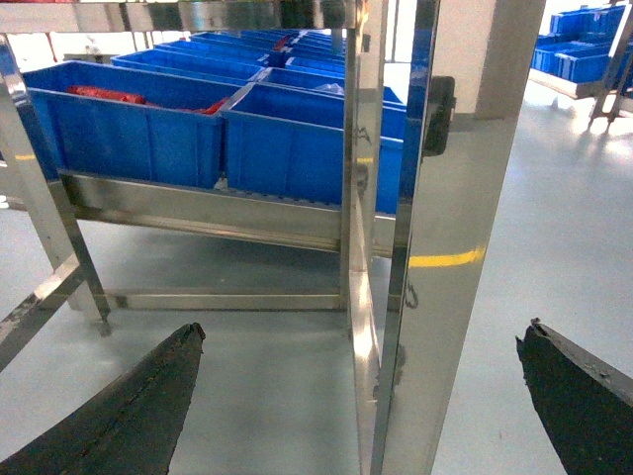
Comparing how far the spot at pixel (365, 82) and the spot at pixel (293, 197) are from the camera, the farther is the spot at pixel (293, 197).
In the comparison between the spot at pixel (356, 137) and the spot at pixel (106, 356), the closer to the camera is the spot at pixel (356, 137).
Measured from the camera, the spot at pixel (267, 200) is 86 cm away.
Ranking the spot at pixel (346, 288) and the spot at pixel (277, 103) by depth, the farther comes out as the spot at pixel (277, 103).
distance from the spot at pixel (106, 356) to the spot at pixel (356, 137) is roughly 70 cm
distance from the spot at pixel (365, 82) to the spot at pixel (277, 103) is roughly 51 cm
